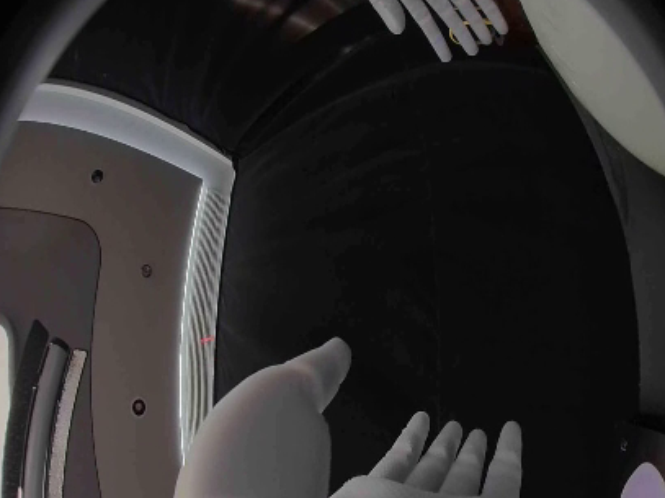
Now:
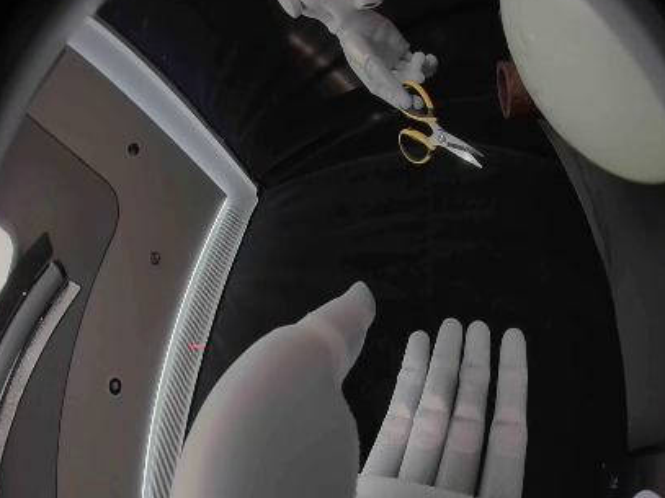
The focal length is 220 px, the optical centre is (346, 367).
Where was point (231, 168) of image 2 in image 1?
[201, 151]
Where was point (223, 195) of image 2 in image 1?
[198, 180]
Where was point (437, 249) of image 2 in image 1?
[435, 186]
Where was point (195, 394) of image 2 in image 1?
[215, 384]
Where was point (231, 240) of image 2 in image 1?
[217, 223]
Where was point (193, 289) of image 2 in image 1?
[191, 285]
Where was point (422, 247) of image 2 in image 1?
[419, 187]
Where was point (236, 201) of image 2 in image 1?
[213, 181]
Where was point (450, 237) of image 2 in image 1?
[447, 171]
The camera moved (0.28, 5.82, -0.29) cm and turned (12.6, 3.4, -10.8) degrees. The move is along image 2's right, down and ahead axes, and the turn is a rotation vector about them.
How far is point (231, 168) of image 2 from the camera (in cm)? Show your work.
Match in image 1: (201, 151)
Lens distortion: too large to triangulate
Depth by eye ≈ 124.0 cm
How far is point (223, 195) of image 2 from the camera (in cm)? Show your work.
Match in image 1: (198, 180)
Lens distortion: too large to triangulate
Depth by eye ≈ 124.6 cm
